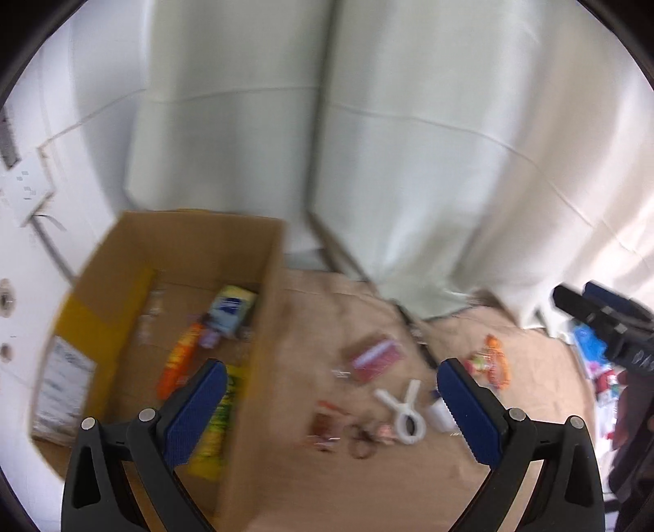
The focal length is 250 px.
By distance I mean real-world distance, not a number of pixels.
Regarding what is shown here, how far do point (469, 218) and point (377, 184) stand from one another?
0.15 meters

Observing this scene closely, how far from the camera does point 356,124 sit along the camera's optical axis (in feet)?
0.58

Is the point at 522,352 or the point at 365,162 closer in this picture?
the point at 365,162

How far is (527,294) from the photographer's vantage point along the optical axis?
30.9 cm

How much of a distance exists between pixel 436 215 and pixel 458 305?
0.390 ft

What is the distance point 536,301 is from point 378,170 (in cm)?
34.3

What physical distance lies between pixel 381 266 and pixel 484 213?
0.15 metres

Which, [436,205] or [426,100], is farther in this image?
[436,205]

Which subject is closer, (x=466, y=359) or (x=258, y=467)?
(x=258, y=467)

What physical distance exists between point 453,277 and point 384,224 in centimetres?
13.2

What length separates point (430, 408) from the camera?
0.22 m

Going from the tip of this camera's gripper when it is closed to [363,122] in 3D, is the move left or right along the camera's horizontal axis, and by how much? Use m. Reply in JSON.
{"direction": "right", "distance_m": 0.030}

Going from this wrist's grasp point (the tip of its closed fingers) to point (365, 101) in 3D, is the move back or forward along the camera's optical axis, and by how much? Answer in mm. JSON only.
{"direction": "forward", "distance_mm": 31}

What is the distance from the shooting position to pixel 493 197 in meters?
0.24

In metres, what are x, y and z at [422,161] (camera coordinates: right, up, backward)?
(0.096, 0.118, -0.221)

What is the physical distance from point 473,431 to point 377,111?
0.712 ft

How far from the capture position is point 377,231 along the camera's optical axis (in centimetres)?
28.8

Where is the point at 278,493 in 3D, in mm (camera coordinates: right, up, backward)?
(-43, -191, -161)

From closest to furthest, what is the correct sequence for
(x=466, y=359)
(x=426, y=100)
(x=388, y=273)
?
(x=426, y=100), (x=466, y=359), (x=388, y=273)

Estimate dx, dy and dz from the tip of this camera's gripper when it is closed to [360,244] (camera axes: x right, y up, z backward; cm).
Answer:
(4.0, 7.6, -17.0)

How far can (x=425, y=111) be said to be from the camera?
0.17 metres

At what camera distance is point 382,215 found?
10.63 inches

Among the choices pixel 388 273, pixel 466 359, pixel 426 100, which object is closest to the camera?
pixel 426 100

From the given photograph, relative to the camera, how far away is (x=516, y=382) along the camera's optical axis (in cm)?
23.7

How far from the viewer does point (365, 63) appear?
13.3cm

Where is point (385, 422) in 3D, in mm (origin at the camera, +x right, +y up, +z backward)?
(56, -137, -210)

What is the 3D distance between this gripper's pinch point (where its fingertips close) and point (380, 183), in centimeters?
17.4
